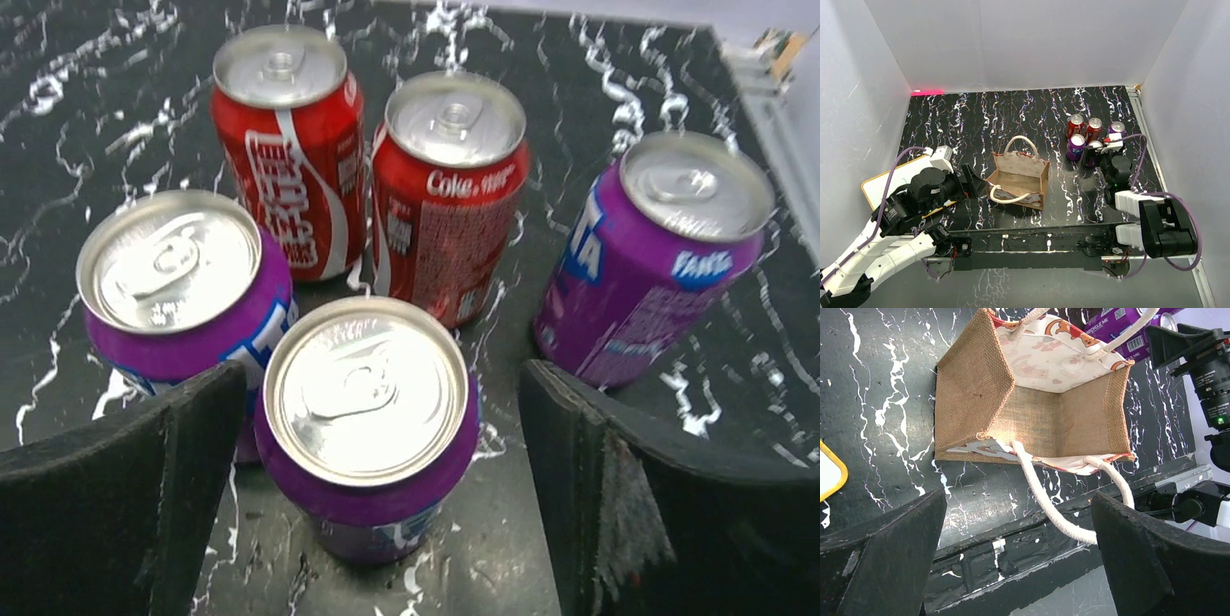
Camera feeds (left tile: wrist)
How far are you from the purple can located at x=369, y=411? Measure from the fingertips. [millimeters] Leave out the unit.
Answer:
23
